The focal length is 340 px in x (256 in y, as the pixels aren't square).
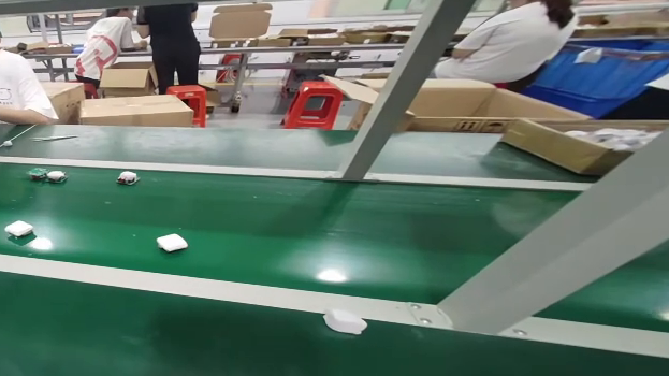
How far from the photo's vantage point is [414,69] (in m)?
0.75

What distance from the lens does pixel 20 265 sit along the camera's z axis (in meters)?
0.34

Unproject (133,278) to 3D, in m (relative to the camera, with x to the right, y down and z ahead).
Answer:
(-0.220, 0.153, 0.397)

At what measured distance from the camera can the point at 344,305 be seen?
49.3cm

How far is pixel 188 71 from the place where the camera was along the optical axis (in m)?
2.93

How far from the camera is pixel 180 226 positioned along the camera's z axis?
55.4 centimetres

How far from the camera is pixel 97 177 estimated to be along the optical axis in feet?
2.15

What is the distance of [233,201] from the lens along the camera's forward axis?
679 millimetres

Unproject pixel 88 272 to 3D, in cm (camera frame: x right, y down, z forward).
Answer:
(-28.1, 14.6, 37.7)

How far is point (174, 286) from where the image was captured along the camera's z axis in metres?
0.41

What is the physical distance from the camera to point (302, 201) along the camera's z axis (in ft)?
2.43
